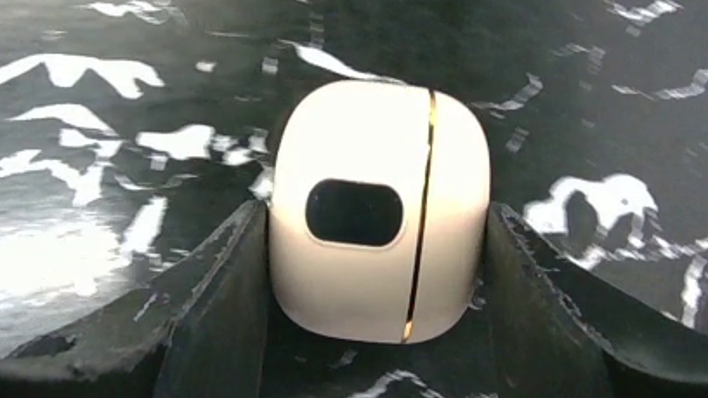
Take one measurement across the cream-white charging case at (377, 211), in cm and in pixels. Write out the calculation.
True size ≈ 5.3 cm
Edges: (360, 339), (396, 84)
Apparent size = sqrt((396 - 360)^2 + (339 - 84)^2) = 258 px
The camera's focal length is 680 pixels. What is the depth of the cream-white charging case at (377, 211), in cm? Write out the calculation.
Depth = focal length * true size / apparent size = 680 * 5.3 / 258 = 14.0 cm
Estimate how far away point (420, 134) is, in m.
0.134
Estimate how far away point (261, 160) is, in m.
0.154
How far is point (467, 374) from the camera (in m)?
0.165
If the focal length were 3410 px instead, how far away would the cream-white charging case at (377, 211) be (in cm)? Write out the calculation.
Depth = focal length * true size / apparent size = 3410 * 5.3 / 258 = 70.1 cm
